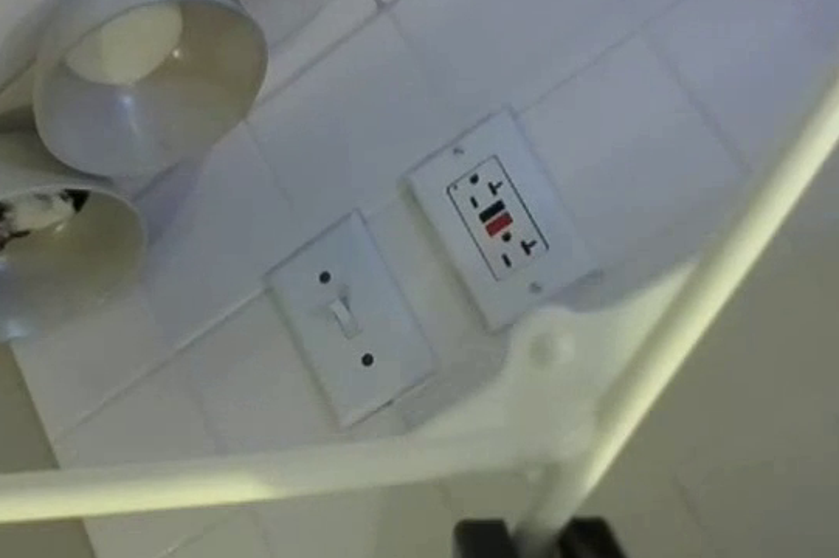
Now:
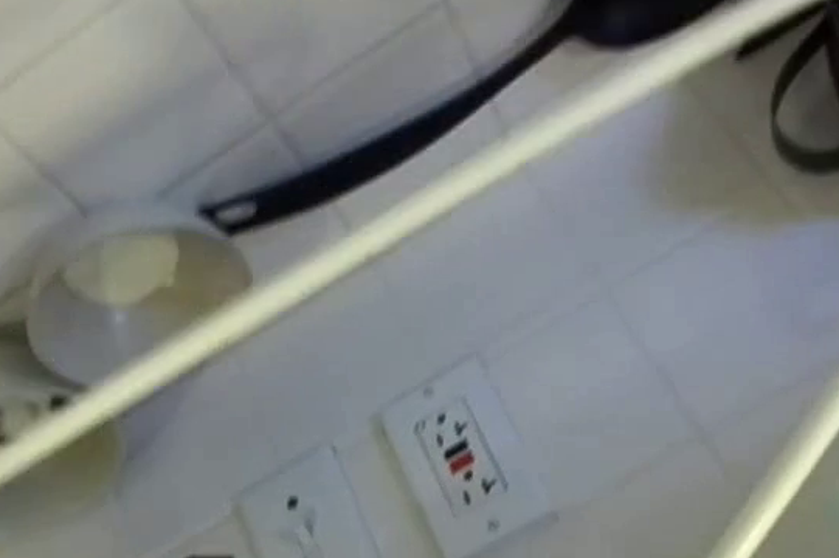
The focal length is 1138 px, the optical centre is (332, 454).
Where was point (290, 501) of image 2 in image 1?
[322, 275]
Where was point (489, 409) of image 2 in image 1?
[523, 166]
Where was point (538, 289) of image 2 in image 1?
[570, 28]
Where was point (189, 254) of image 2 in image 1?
[194, 23]
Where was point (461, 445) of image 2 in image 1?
[497, 205]
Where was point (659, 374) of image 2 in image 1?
[703, 115]
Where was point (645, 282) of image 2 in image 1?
[686, 13]
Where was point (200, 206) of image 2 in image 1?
out of view
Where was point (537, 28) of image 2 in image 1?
out of view
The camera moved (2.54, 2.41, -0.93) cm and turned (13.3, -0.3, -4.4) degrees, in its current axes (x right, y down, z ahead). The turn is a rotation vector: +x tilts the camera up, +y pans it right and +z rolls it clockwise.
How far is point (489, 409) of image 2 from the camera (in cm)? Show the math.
Match in image 1: (523, 166)
Lens distortion: small
Without the rotation = (523, 166) rotated by (-13.3, 0.3, 4.4) degrees = (534, 451)
Shift in x = 534 − 489 = 45 px
Pixels from centre = 534 − 332 = 202 px
Depth = (focal length × move right − pixels from centre × move ahead) ÷ shift = (1138 × 2.54 − 202 × (-0.93)) ÷ 45 = (2890.52 − (-187.86)) ÷ 45 = 3078.38 ÷ 45 = 68.4 cm
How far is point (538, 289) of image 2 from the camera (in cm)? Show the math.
Match in image 1: (570, 28)
Lens distortion: small
Without the rotation = (570, 28) rotated by (-13.3, 0.3, 4.4) degrees = (584, 327)
Shift in x = 584 − 538 = 46 px
Pixels from centre = 584 − 332 = 252 px
Depth = (focal length × move right − pixels from centre × move ahead) ÷ shift = (1138 × 2.54 − 252 × (-0.93)) ÷ 46 = (2890.52 − (-234.36)) ÷ 46 = 3124.88 ÷ 46 = 67.9 cm
